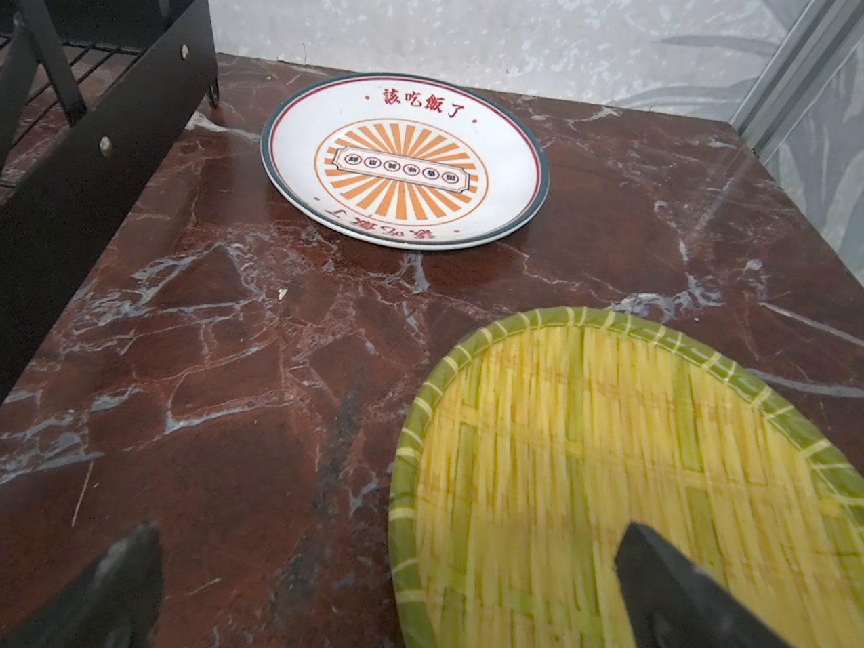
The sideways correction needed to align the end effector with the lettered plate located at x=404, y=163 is 9 mm right.
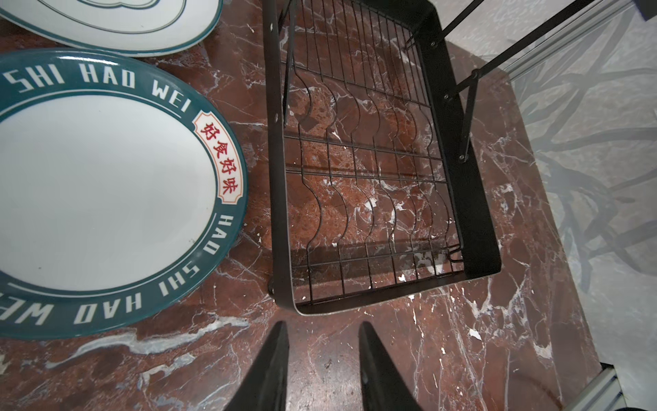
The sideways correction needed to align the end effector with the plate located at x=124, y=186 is 164 mm left.
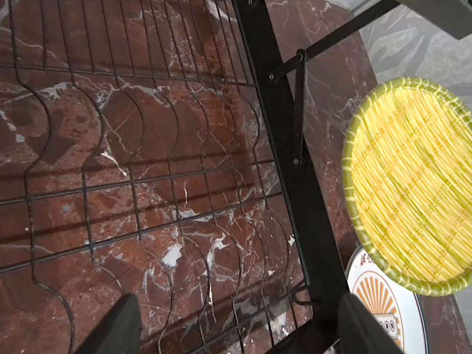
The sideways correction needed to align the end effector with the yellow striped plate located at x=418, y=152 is 160 mm right.
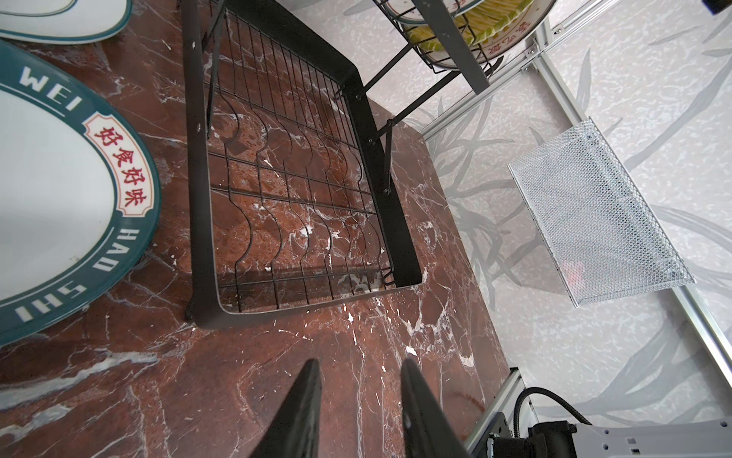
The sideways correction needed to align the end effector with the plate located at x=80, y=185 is 215 mm left.
